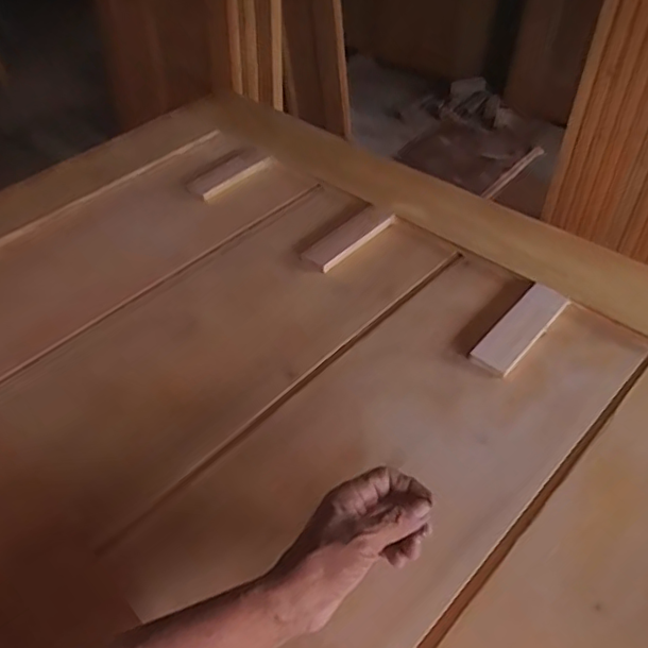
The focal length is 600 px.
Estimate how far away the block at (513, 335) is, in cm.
71.5
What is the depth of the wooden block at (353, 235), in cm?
85.9
